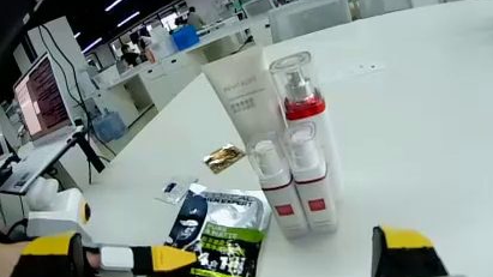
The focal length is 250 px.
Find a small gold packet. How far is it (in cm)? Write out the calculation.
Pixel: (227, 156)
Edges: (208, 167), (237, 148)
Apparent size = √((237 − 208)² + (167 − 148)²) = 35 px
Real size ≈ 6.2 cm
Depth = focal length × real size / apparent size = 250 × 6.2 / 35 = 44.3 cm
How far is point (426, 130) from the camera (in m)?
0.266
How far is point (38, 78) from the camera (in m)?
0.590
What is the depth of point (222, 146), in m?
0.485
